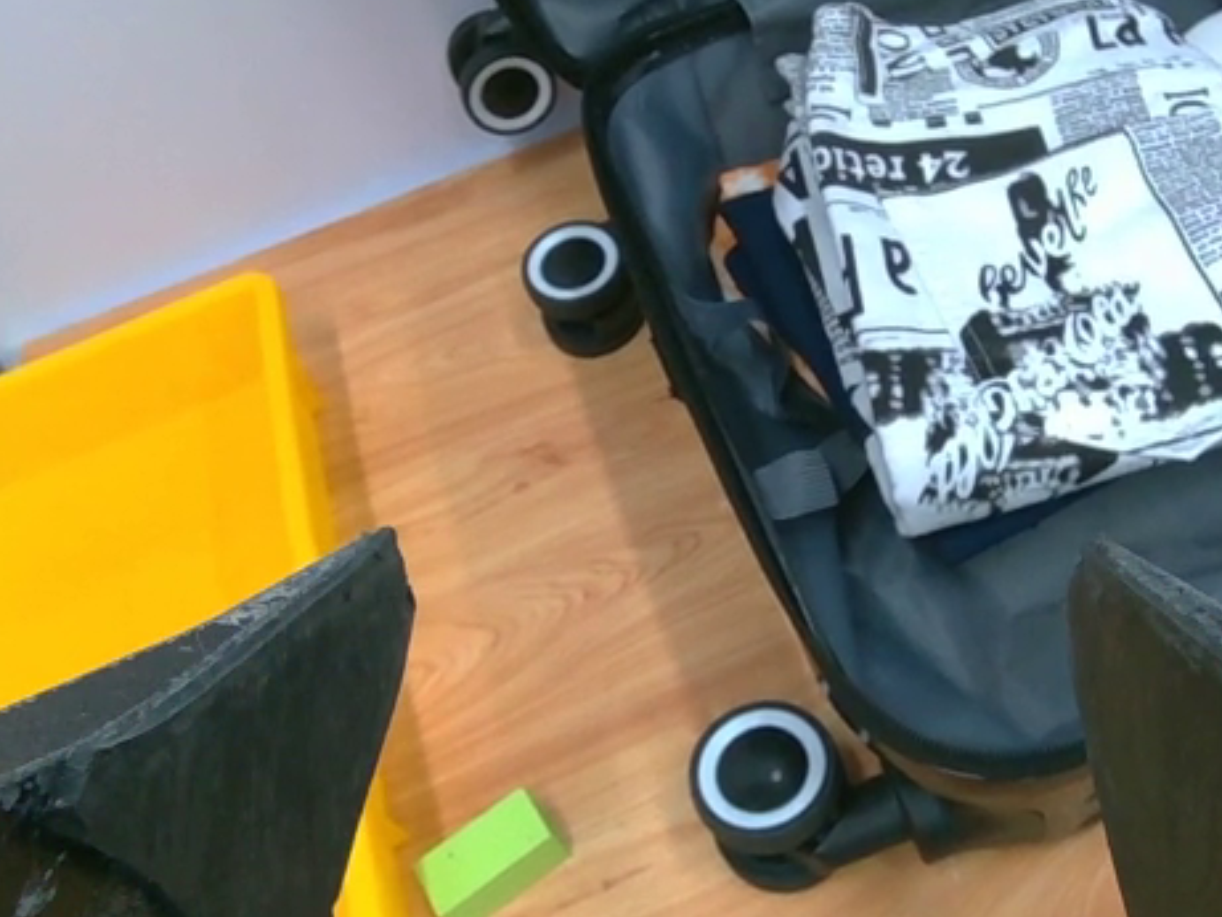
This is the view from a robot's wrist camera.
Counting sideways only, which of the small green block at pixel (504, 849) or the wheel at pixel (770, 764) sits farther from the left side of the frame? The wheel.
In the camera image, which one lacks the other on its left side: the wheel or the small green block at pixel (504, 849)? The small green block.
